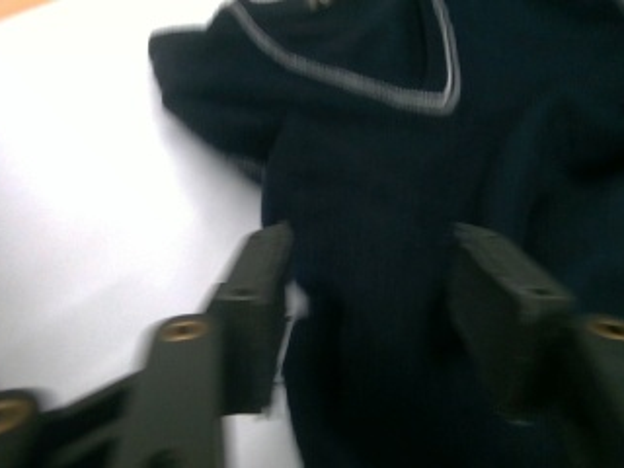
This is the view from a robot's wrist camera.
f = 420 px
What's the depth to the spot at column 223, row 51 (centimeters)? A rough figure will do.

26

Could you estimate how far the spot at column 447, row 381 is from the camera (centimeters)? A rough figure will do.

17

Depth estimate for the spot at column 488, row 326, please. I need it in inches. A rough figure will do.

3

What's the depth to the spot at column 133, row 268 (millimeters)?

209

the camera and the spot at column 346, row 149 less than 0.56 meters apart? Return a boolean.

True

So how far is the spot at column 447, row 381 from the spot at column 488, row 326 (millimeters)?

97

